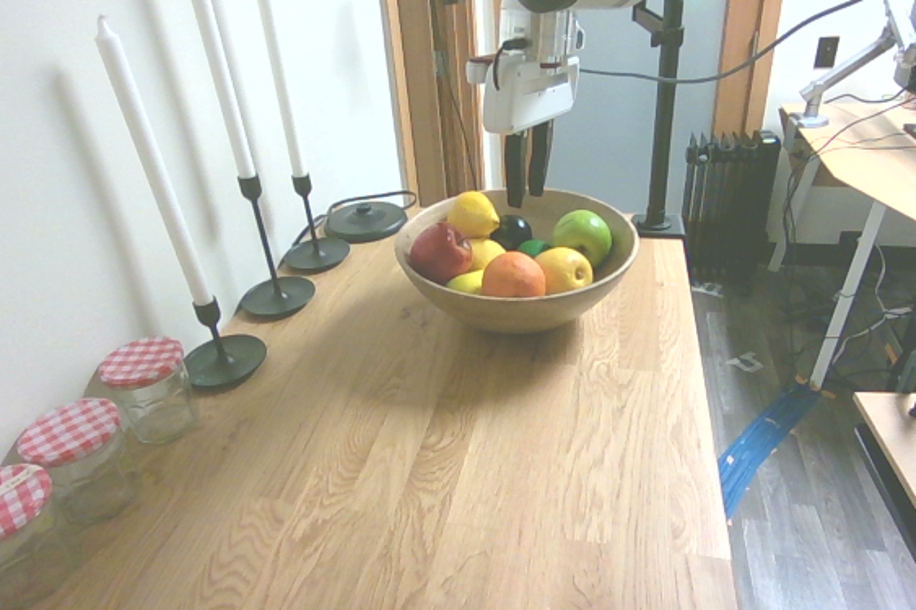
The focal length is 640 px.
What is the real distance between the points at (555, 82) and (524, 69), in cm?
10.4
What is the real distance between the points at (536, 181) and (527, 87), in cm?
15.0
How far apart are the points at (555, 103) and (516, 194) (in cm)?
12.2
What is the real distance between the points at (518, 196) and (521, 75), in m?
0.15
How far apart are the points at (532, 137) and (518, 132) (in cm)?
8.5
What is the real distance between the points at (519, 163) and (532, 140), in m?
0.07
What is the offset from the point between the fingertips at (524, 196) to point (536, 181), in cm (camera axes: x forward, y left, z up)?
1.6, -1.6, 2.1
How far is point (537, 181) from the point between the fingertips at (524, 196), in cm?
3.1
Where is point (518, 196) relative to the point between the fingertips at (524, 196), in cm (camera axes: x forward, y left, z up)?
-3.6, 1.1, -0.4
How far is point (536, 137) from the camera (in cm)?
80.1
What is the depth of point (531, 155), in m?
0.81
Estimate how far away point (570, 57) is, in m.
0.76
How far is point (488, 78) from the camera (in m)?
0.67
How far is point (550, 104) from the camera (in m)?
0.77
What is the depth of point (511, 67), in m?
0.66
